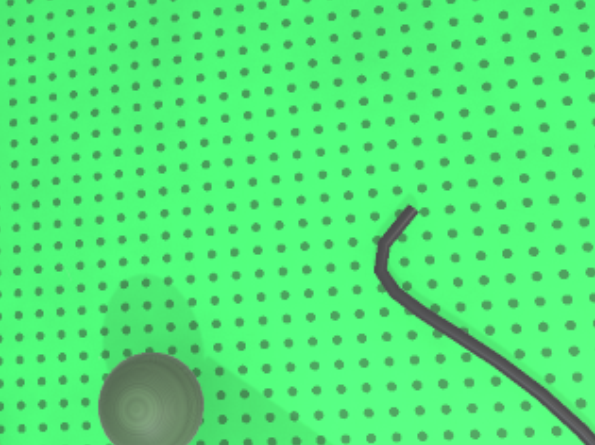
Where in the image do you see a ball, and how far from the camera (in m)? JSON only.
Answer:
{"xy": [150, 404], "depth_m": 0.279}

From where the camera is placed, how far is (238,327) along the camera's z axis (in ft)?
1.061

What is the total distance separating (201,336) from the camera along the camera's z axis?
0.324 metres

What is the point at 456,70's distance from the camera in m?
0.334

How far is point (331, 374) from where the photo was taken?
318mm

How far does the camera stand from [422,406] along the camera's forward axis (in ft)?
1.029

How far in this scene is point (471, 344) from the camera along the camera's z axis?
31.1cm

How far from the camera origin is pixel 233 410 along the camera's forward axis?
318mm

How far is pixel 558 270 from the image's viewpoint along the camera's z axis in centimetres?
31.9
